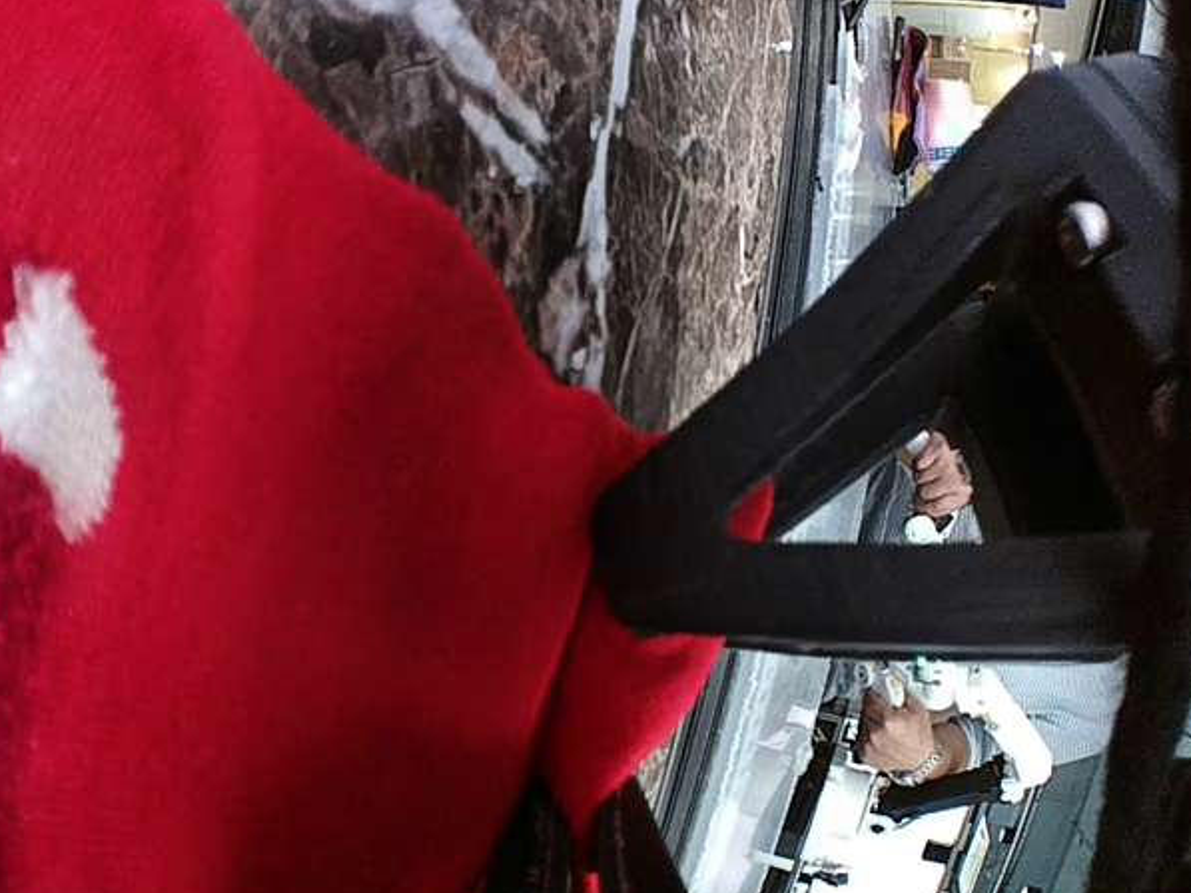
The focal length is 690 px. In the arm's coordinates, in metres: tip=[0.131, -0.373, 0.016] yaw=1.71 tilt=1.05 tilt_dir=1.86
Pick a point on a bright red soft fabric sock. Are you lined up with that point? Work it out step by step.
Bright red soft fabric sock: pixel (274, 614)
Where the gripper would land if lowered straight down: (580, 800)
Gap right in the picture ≈ -0.040 m
Gap up in the picture ≈ 0.053 m
Picture right, in the arm's axes = (cos(yaw), sin(yaw)) = (cos(1.71), sin(1.71)) = (-0.139, 0.990)
Picture up, in the arm's axes = (-sin(yaw), cos(yaw)) = (-0.990, -0.139)
Move = gap right × picture right + gap up × picture up = -0.040 × (-0.139, 0.990) + 0.053 × (-0.990, -0.139) = (-0.047, -0.047) m
Target = tip + move = (0.131, -0.373) + (-0.047, -0.047) = (0.084, -0.420) m
Length of the move = √((-0.047)² + (-0.047)²) = 0.066 m
Lined up (within 0.02 m)? 0.066 ≥ 0.02, so no
